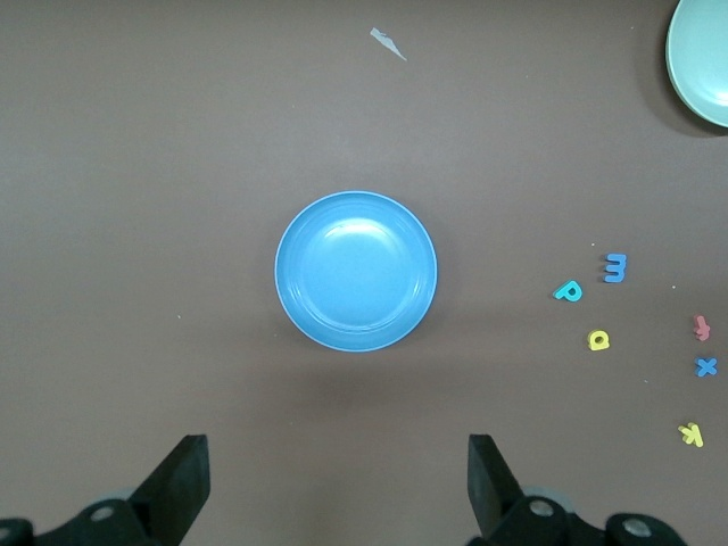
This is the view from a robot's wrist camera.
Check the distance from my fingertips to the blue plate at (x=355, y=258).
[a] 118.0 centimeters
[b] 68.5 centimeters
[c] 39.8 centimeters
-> c
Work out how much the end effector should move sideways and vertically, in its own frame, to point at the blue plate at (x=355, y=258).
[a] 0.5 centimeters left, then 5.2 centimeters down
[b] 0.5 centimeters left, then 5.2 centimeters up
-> b
